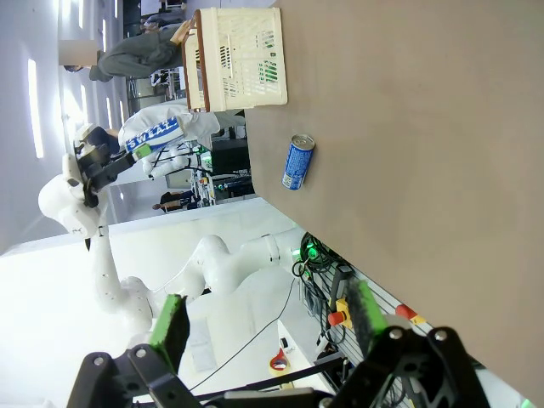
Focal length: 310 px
Need depth of the spot at <212, 380> from the camera. Tell me briefly.
About 2.31 m.
Need depth of the spot at <272, 333> from the camera. Tell me briefly.
About 2.38 m.
Need depth of the spot at <306, 270> from the camera. Tell me briefly.
About 1.03 m.
Need depth of the spot at <67, 371> from the camera. Tell me briefly.
About 1.83 m.
Need depth of the spot at <136, 208> from the camera. Tell me briefly.
About 5.59 m.
Need depth of the spot at <66, 368> from the camera. Tell me briefly.
About 1.83 m.
Range to the spot at <211, 161>? Tell me briefly.
About 3.01 m.
